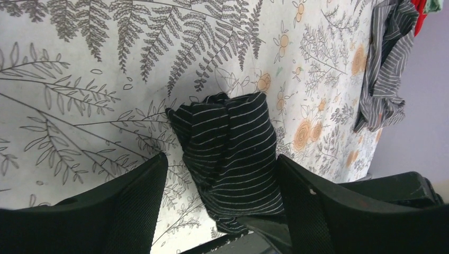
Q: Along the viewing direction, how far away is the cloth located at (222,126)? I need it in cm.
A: The camera is 12.2 cm from the cloth located at (222,126).
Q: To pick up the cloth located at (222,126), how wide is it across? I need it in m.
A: I'd estimate 0.053 m.
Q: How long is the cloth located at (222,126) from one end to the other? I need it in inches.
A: About 3.4 in.
